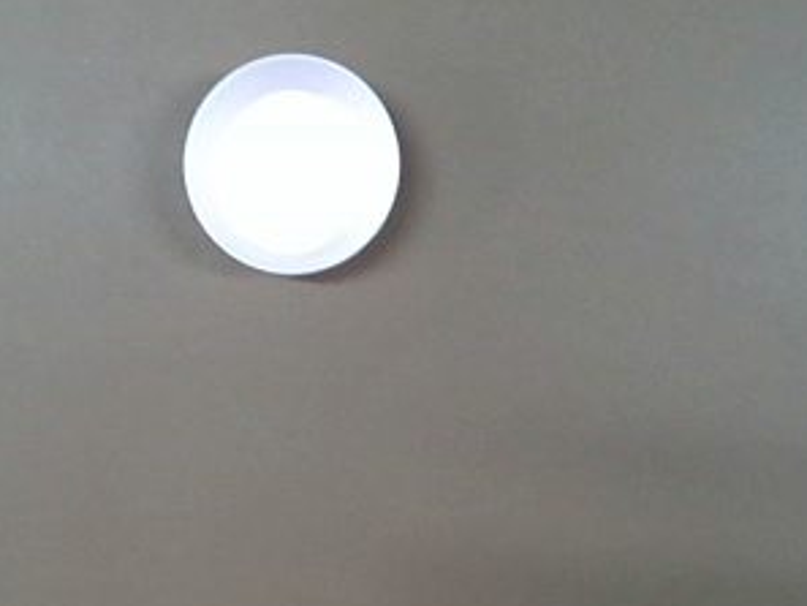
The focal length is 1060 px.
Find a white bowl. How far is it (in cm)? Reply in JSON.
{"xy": [294, 145], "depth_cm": 62.2}
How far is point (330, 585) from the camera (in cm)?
66.6
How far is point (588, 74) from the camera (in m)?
0.61
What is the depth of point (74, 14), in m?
0.62
